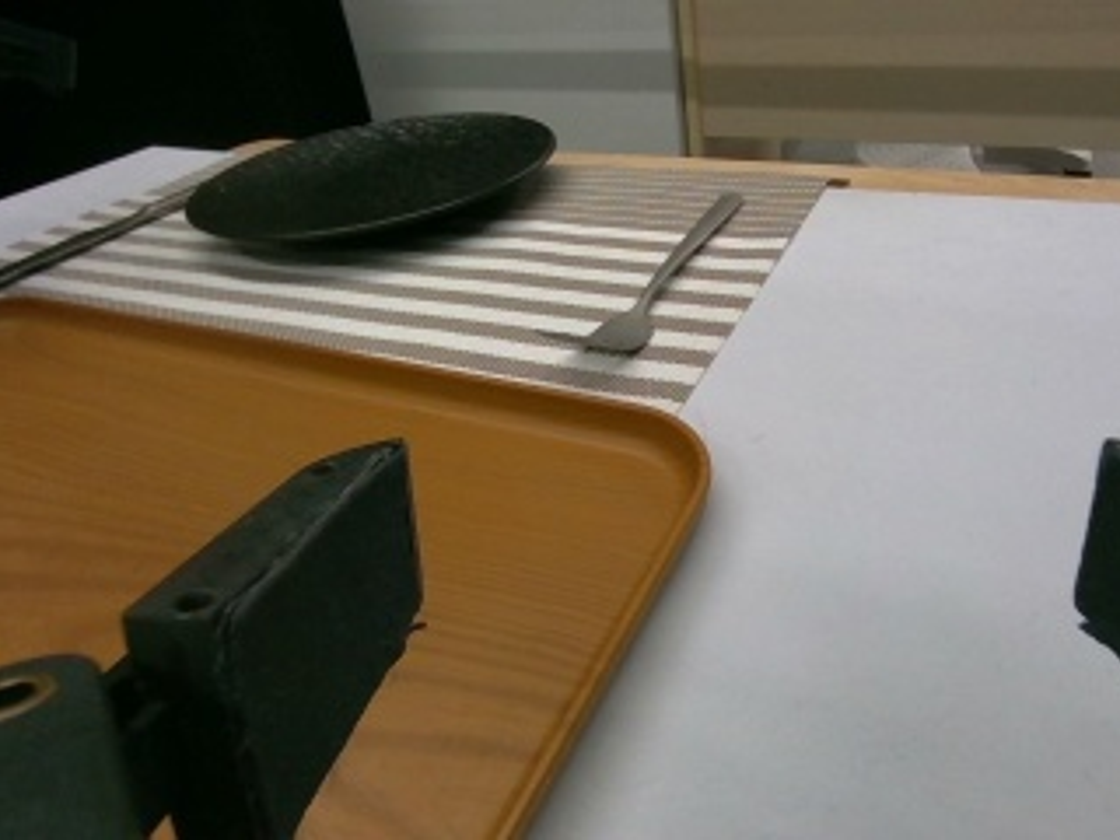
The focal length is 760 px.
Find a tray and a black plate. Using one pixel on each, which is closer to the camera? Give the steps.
Tray: at (124, 425), depth ~ 27.1 cm
Black plate: at (376, 176), depth ~ 46.9 cm
Comparison: 27.1 < 46.9
Closer to the camera: tray
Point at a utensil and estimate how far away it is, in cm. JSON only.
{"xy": [624, 334], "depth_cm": 29.9}
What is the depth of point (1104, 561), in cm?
9.2
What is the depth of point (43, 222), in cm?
48.0
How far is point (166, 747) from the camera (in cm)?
5.9
